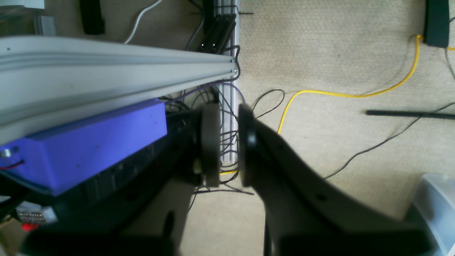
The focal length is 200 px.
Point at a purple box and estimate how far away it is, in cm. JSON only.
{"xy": [65, 153], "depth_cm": 12.5}
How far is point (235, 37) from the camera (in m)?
0.632
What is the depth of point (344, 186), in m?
0.740
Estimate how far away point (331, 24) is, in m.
0.582
